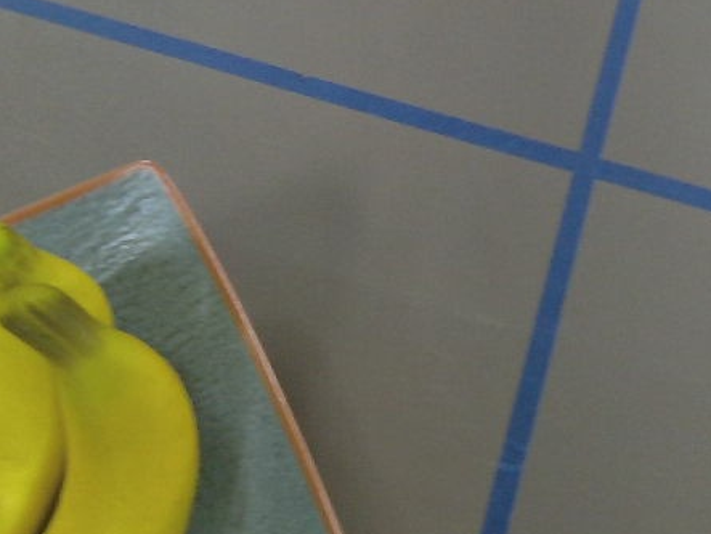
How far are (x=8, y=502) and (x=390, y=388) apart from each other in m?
0.144

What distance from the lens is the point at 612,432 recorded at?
29.9 cm

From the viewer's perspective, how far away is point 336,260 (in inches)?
12.84

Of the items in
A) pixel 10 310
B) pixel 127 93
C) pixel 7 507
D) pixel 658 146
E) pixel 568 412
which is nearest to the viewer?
pixel 10 310

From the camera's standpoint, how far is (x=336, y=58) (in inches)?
13.80

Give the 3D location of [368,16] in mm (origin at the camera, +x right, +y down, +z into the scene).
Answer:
(6, -118, 355)

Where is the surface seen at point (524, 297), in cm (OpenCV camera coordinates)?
(7.2, 1.3, 31.6)

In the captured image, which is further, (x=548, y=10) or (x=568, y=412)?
(x=548, y=10)

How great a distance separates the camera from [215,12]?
361 mm

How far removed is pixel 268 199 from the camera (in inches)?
13.21

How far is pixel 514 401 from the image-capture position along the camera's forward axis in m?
0.305

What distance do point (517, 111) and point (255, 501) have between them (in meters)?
0.203

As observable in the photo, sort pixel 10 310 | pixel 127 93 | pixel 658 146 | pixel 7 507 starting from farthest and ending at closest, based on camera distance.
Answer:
pixel 127 93 > pixel 658 146 > pixel 7 507 > pixel 10 310

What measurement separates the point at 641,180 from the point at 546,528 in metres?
0.156

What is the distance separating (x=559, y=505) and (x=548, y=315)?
0.258 feet

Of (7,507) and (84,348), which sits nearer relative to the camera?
(84,348)

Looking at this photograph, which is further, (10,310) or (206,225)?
(206,225)

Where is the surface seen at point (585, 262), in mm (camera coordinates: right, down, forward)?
(100, -2, 318)

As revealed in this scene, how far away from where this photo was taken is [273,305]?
323 millimetres

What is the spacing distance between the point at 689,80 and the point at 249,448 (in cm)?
25.3

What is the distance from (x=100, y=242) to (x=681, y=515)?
0.813 feet

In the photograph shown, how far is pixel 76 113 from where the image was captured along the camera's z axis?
35.3 cm

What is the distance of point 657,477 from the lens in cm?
29.3
